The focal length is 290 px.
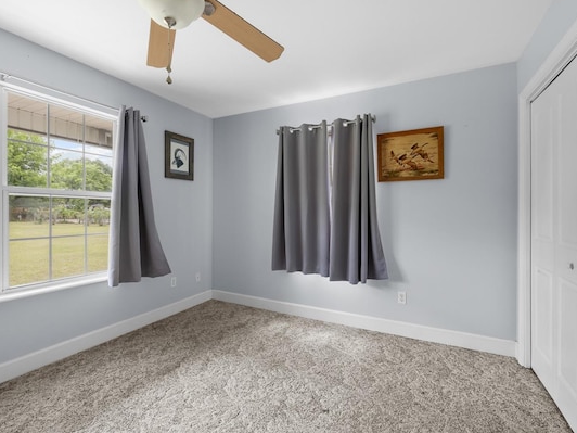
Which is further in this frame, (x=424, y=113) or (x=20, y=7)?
(x=424, y=113)

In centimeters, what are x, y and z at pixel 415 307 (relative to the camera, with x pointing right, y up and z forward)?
(117, -84, 271)

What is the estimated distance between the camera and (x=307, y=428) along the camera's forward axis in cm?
161

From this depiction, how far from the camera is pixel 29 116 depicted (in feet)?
7.41

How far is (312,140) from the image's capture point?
310 centimetres

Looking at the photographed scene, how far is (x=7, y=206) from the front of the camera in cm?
205

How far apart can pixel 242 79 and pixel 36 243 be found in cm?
222

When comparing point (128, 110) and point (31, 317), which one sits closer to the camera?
point (31, 317)

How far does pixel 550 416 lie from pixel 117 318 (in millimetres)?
3256

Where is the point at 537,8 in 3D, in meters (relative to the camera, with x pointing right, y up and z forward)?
(1.49, 1.24, 1.73)

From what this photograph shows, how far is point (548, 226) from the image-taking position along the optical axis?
1867mm

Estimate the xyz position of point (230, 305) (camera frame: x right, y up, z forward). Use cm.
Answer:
(-71, -108, 360)

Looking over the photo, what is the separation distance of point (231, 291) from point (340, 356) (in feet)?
5.82

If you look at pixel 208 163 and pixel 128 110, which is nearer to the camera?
pixel 128 110

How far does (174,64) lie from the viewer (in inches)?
96.0

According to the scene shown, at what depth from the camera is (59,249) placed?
2.47 m

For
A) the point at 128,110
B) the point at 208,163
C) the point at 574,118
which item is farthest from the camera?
the point at 208,163

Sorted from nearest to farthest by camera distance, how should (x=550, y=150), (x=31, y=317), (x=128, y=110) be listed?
(x=550, y=150) → (x=31, y=317) → (x=128, y=110)

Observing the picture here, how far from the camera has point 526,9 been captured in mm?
1745

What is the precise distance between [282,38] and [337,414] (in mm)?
2458

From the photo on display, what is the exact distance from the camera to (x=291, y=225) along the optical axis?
3.17 m

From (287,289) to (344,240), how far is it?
3.06 feet

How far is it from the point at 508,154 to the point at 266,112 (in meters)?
2.43
